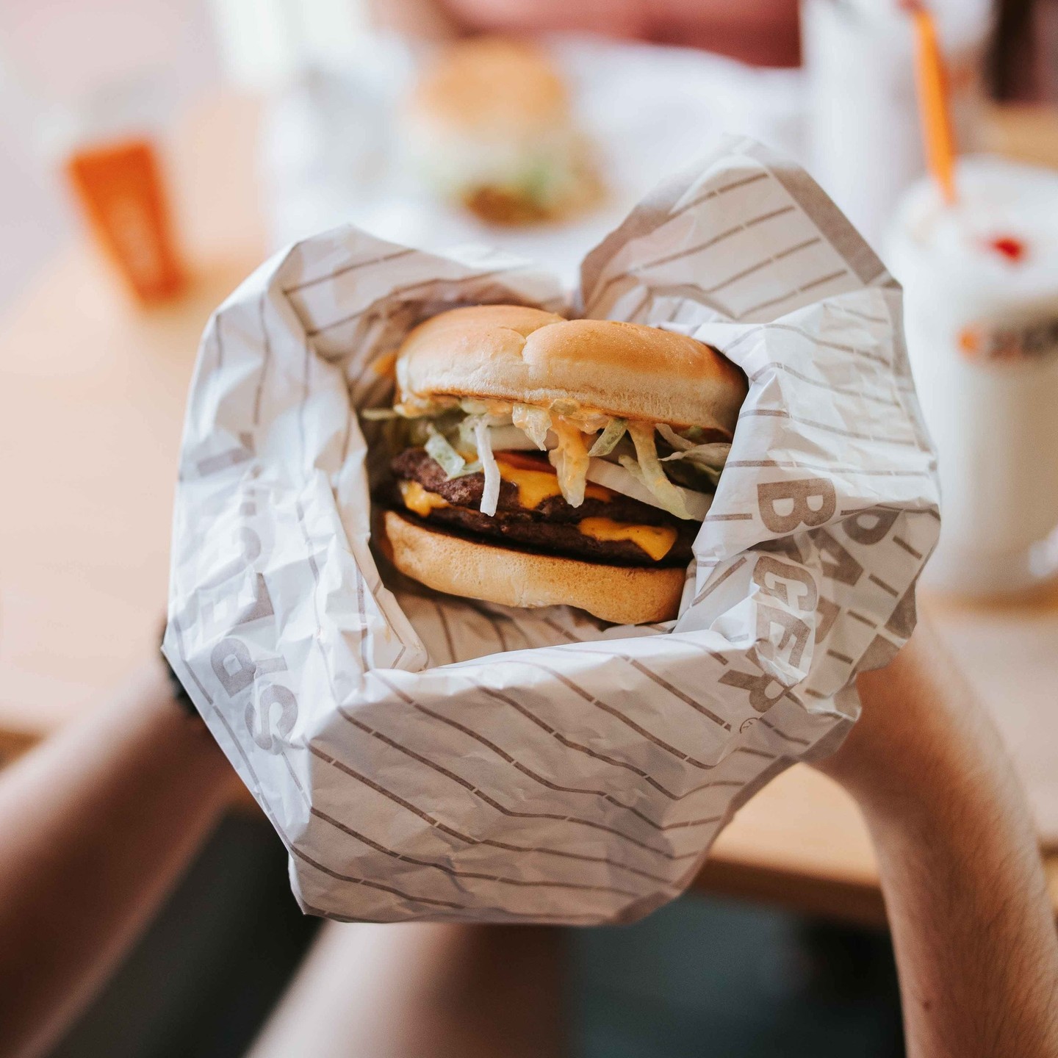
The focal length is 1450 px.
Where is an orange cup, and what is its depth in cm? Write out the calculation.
Location: (130, 214)
Endpoints: (101, 146), (164, 298)
Span in pixels = sqrt((164 - 101)^2 + (298 - 146)^2) = 165 px
Physical span ≈ 8.5 cm
Depth = focal length * physical span / span in pixels = 1450 * 8.5 / 165 = 74.7 cm
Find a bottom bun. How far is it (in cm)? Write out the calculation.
Location: (530, 574)
Endpoints: (384, 547), (678, 604)
Span in pixels = sqrt((678 - 384)^2 + (604 - 547)^2) = 299 px
Physical span ≈ 8.7 cm
Depth = focal length * physical span / span in pixels = 1450 * 8.7 / 299 = 42.2 cm
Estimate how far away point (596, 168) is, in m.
0.854
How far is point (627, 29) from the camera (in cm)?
101.3
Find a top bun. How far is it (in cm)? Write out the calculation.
Location: (571, 365)
Endpoints: (403, 346), (746, 387)
Span in pixels = sqrt((746 - 403)^2 + (387 - 346)^2) = 345 px
Physical span ≈ 9.8 cm
Depth = focal length * physical span / span in pixels = 1450 * 9.8 / 345 = 41.2 cm
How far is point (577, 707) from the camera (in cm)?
38.2
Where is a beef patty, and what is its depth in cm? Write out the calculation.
Location: (542, 519)
Endpoints: (394, 474), (690, 550)
Span in pixels = sqrt((690 - 394)^2 + (550 - 474)^2) = 306 px
Physical span ≈ 9.2 cm
Depth = focal length * physical span / span in pixels = 1450 * 9.2 / 306 = 43.6 cm
